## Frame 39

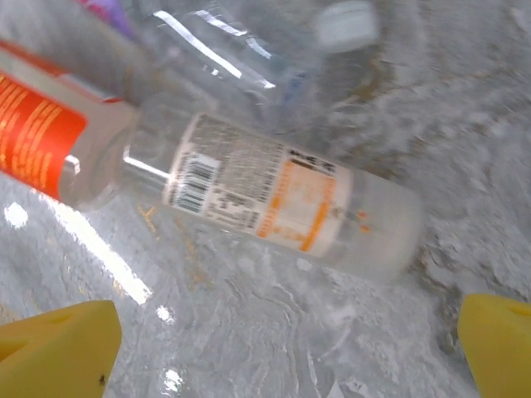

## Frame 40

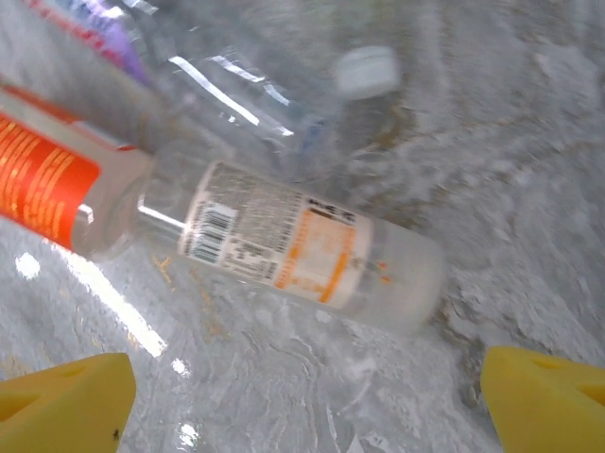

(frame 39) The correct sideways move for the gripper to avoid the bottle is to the right.
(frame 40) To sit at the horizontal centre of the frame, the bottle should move right.
